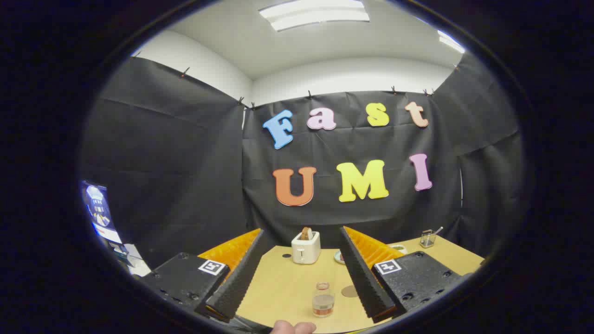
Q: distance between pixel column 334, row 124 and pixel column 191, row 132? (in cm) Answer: 106
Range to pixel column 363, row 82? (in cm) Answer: 147
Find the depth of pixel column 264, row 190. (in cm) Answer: 110
